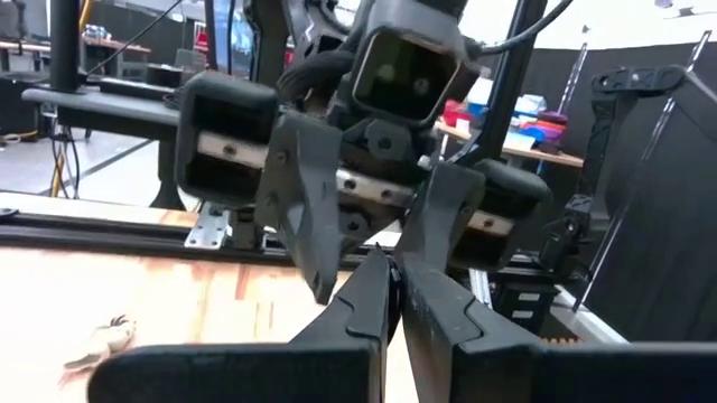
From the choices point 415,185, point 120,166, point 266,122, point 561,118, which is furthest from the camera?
point 120,166

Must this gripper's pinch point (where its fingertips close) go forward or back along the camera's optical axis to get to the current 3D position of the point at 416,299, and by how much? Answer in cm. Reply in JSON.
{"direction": "back", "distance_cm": 3.0}

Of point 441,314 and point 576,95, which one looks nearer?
point 441,314

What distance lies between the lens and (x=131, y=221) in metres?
0.595

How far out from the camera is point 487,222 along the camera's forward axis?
7.84 inches

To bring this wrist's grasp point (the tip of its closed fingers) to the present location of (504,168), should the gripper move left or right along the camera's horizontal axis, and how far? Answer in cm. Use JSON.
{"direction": "right", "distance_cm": 6.5}

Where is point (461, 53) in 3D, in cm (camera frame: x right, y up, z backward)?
(4.5, 7.0, -16.5)

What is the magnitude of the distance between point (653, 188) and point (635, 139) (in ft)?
1.065

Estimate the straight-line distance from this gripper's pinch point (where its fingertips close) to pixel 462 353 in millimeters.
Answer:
54

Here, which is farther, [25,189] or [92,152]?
[92,152]

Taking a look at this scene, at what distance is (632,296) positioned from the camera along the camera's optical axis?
6.841 feet

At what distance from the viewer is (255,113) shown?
0.163 meters

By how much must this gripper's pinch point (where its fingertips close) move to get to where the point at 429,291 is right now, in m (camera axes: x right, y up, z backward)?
(0.005, 0.000, 0.031)

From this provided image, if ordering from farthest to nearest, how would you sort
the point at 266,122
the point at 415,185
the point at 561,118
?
the point at 561,118 → the point at 415,185 → the point at 266,122

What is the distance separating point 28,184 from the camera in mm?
2552

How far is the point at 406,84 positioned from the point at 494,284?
58.0 centimetres

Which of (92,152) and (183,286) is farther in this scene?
(92,152)

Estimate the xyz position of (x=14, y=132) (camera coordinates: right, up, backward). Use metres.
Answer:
(-3.097, 0.643, -3.200)

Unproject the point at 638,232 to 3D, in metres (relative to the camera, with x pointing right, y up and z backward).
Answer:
(1.607, -0.160, -2.088)

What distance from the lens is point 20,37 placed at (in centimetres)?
351.7

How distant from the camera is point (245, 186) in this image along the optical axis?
184mm

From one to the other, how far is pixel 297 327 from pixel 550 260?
0.539 m

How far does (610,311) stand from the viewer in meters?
2.220

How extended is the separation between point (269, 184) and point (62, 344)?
13.26 inches

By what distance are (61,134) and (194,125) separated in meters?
0.913

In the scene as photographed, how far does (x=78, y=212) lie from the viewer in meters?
0.585

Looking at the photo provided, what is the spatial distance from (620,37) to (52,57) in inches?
132.45
